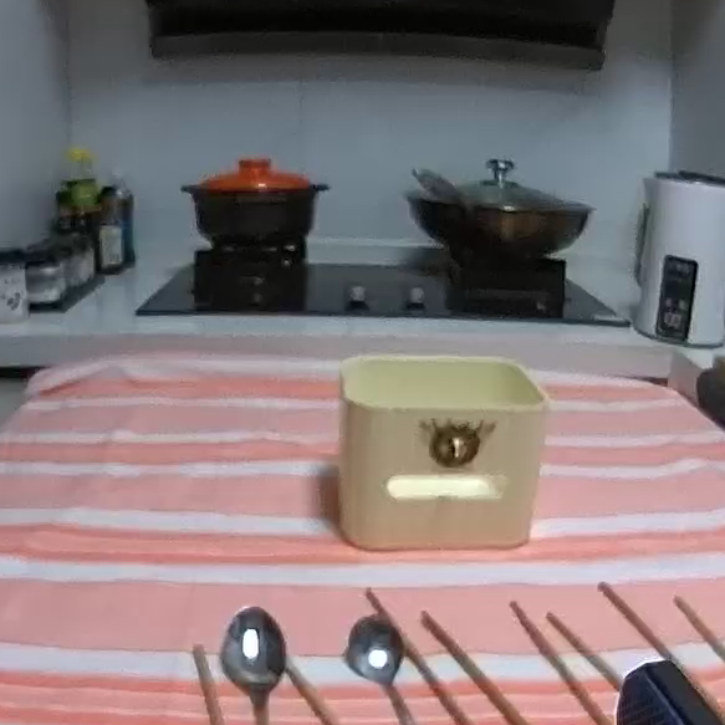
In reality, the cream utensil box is 0.16 meters wide.
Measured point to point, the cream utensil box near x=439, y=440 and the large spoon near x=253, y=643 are 0.22 meters apart.
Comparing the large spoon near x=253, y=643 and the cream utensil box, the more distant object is the cream utensil box.
